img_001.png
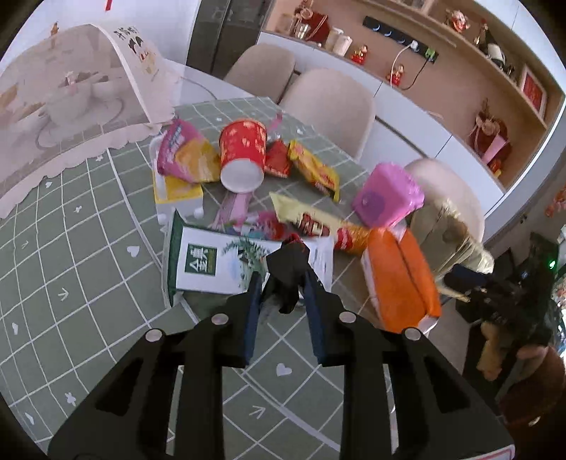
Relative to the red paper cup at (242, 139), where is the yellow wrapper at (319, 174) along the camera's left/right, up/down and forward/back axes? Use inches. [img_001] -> right: 4.1 inches, down: 0.9 inches, forward: 3.3 inches
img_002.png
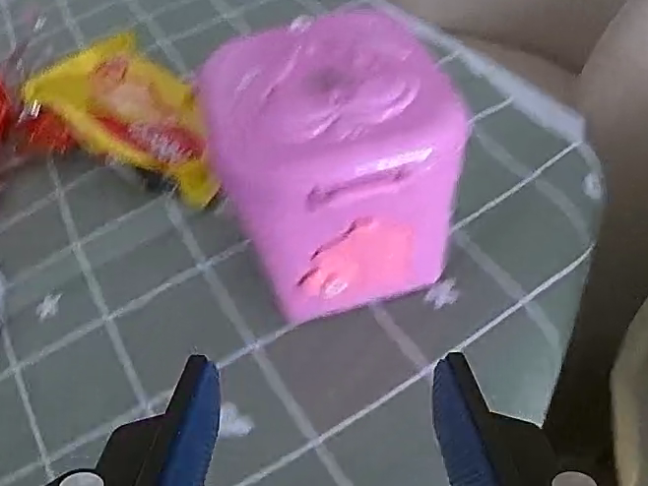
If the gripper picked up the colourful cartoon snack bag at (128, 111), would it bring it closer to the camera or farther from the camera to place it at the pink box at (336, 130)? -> closer
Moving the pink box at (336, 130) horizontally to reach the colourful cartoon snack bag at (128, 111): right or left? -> left
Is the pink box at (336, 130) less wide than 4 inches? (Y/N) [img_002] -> Y
